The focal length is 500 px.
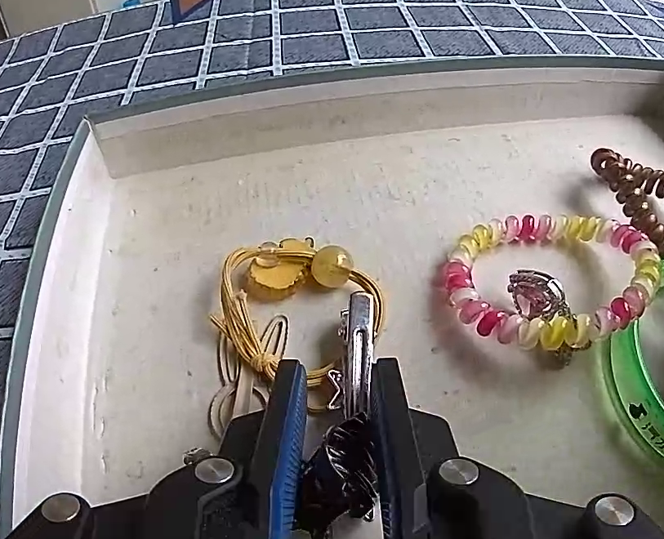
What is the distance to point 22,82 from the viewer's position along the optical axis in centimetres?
28.4

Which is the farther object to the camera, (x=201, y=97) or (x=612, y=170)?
(x=201, y=97)

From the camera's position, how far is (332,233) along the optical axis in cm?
18.1

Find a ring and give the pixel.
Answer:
(535, 295)

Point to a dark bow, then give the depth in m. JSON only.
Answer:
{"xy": [347, 462], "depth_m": 0.116}

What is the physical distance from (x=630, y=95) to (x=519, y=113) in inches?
2.68

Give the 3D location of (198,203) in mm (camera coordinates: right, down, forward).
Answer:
(-53, -26, 194)

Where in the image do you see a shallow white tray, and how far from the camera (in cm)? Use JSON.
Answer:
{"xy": [90, 144], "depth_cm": 18.4}

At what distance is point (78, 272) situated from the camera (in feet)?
0.533

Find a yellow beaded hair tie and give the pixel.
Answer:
(286, 274)

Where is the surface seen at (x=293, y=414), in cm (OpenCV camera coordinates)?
(-0.8, 3.0, 10.1)

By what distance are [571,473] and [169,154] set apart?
0.624 feet

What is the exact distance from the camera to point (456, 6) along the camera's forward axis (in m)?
0.309

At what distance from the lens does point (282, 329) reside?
15.6 cm

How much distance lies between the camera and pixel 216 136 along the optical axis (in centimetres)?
20.1

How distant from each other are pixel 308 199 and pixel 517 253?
81 mm

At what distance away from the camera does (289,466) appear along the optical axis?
8.7 cm

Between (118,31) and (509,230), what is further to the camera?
(118,31)

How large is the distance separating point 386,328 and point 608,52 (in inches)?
10.12

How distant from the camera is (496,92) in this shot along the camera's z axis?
0.207 m

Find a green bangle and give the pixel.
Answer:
[661, 421]

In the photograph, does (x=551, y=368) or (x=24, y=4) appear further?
(x=24, y=4)
